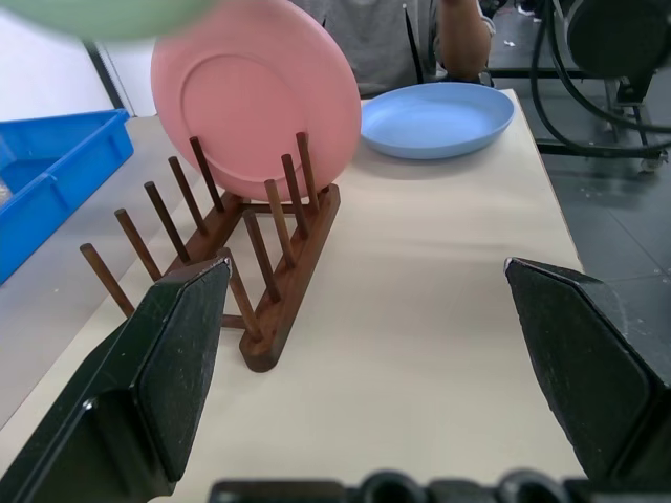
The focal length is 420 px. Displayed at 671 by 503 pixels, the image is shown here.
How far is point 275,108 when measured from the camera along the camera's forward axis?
34.2cm

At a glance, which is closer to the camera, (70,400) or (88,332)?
(70,400)

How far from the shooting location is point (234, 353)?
0.965ft

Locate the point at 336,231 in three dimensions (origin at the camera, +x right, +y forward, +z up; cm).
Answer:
(0.1, 38.8, 2.1)

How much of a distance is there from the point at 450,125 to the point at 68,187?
0.473m

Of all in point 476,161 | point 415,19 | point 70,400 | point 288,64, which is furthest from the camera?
point 415,19

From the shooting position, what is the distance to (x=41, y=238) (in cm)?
44.3

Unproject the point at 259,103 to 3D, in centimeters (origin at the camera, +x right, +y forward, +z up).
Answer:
(-6.3, 34.1, 12.5)

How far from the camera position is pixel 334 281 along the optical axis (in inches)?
13.25

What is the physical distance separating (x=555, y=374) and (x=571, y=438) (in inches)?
0.47

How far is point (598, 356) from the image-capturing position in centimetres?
6.9

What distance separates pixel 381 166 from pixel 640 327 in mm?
413

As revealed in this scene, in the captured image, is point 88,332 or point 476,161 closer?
point 88,332

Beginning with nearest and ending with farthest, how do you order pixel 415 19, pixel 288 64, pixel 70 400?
pixel 70 400 → pixel 288 64 → pixel 415 19

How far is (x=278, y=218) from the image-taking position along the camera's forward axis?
0.320m

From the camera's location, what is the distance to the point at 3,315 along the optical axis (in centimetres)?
35.8

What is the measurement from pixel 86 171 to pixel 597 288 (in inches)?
22.59

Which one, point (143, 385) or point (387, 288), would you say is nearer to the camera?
point (143, 385)

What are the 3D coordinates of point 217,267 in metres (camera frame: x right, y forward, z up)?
(-0.027, 0.096, -0.003)

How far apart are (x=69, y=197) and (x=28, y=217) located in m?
0.066

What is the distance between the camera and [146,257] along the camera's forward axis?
31.9 cm

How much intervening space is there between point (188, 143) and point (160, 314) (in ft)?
1.140

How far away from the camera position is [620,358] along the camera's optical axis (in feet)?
0.210
